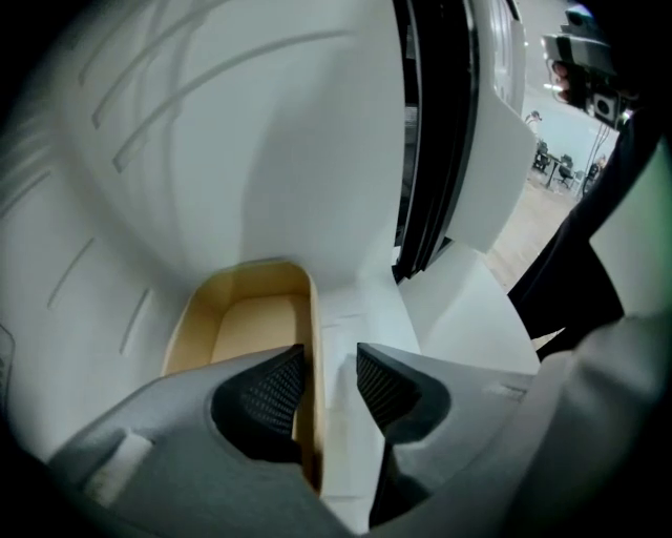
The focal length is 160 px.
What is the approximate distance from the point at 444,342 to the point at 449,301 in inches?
2.30

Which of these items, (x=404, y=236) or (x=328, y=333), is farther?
(x=404, y=236)

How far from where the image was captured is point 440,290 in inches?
7.76

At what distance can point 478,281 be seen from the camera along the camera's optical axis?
0.636 feet

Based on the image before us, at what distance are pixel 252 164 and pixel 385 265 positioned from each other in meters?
0.14

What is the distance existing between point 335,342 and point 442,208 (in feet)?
0.49

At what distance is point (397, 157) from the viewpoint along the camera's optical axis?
80 millimetres

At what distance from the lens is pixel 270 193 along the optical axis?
0.294ft

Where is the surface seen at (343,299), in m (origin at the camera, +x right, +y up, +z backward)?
(0.008, -0.033, -0.155)

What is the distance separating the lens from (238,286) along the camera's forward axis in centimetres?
14.0

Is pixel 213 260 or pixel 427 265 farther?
pixel 427 265

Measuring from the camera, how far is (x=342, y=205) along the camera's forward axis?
10.2 centimetres

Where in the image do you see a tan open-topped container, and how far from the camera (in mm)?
(247, 319), 134 mm

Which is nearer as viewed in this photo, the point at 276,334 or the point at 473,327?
the point at 276,334

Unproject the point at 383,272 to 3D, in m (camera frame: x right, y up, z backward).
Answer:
(0.050, -0.006, -0.159)

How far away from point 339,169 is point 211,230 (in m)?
0.10

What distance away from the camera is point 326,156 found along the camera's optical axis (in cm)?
7.8

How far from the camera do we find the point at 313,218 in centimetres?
10.7
